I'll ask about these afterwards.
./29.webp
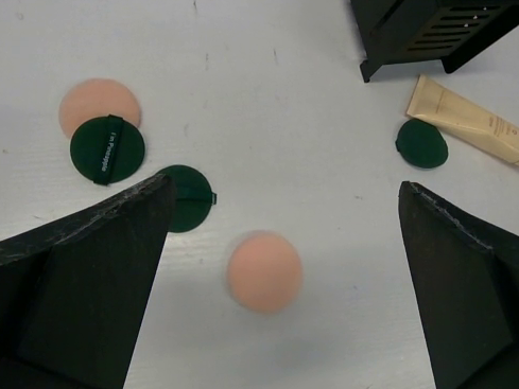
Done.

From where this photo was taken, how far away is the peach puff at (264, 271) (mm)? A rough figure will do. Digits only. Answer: 331
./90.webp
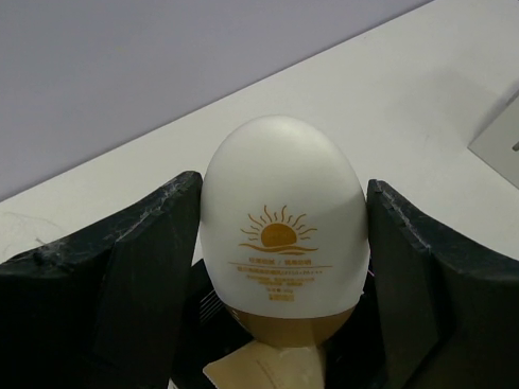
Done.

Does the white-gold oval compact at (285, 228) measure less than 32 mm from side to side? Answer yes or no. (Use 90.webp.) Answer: No.
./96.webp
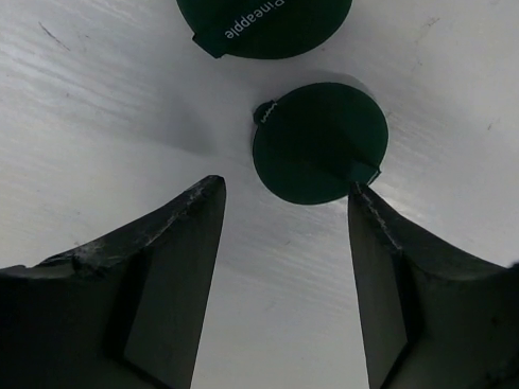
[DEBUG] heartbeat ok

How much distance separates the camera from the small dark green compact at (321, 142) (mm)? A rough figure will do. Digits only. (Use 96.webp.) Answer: 159
